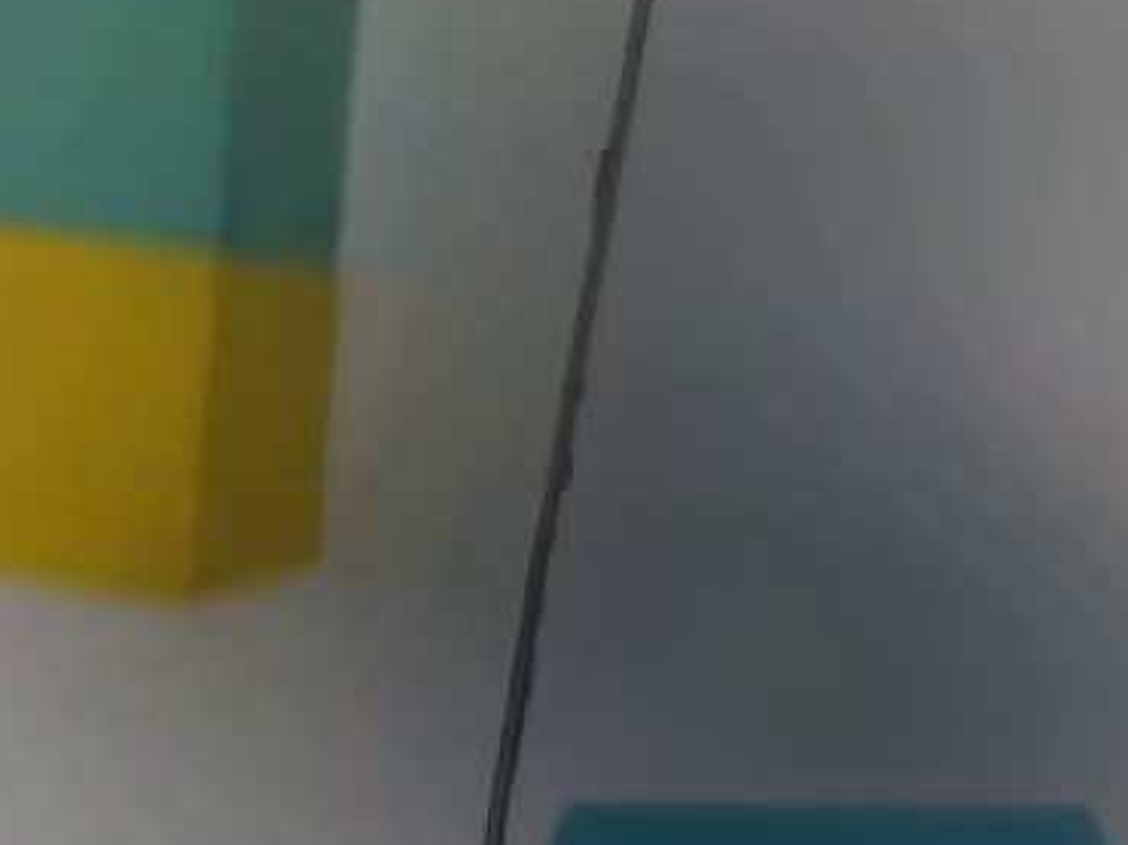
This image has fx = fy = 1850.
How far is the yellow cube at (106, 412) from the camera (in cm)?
23.8
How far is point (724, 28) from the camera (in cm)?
25.3
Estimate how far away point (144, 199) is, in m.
0.24
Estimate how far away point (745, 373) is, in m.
0.26
